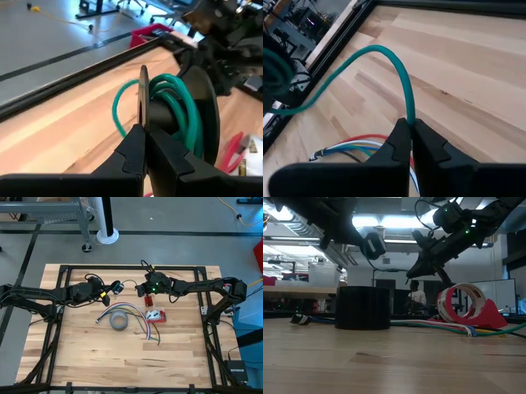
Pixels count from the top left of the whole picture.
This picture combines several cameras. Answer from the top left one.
1. Along the viewing direction, how far away is the spot at pixel column 14, row 131? Report lengths in millimeters. Format: JSON
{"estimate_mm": 334}
2. Which is nearer to the camera, would you say: the spot at pixel column 125, row 90 or the spot at pixel column 180, row 147? Format: JSON
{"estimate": "spot at pixel column 180, row 147"}
3. What depth does the camera see the spot at pixel column 45, row 158 at? Report lengths in millimeters. Format: JSON
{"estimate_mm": 312}
4. When you look at this picture and think about how far things are from the camera, which would you say is nearer, the spot at pixel column 77, row 72 or the spot at pixel column 94, row 149? Format: JSON
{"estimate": "spot at pixel column 94, row 149"}
5. At what distance from the camera does the spot at pixel column 232, row 124 appear? Report lengths in millimeters. Format: JSON
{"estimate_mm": 479}
6. What is the true 3D distance from the spot at pixel column 14, row 131 to the spot at pixel column 125, row 90? Report lengths in millimeters. Format: JSON
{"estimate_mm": 245}
7. Work out how far the spot at pixel column 45, row 158 is from the spot at pixel column 77, row 72. Report lengths in millimeters. Format: JSON
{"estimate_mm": 214}
